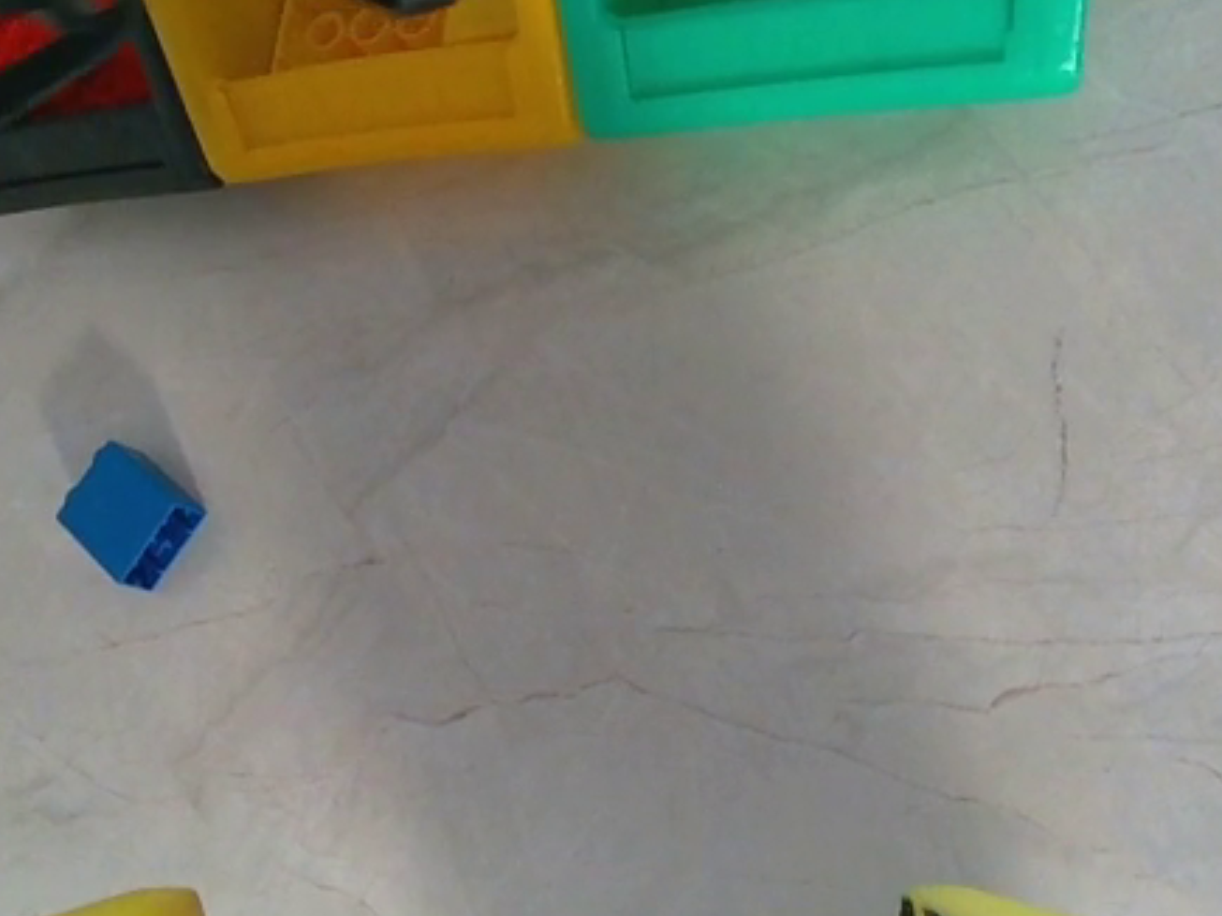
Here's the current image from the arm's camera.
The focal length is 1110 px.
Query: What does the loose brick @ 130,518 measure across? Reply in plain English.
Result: Something like 0.041 metres.
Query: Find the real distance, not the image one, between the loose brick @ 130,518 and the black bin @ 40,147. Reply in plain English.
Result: Close to 0.130 metres.
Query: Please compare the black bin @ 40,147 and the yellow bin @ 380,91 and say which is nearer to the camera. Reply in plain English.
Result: Pretty sure it's the yellow bin.
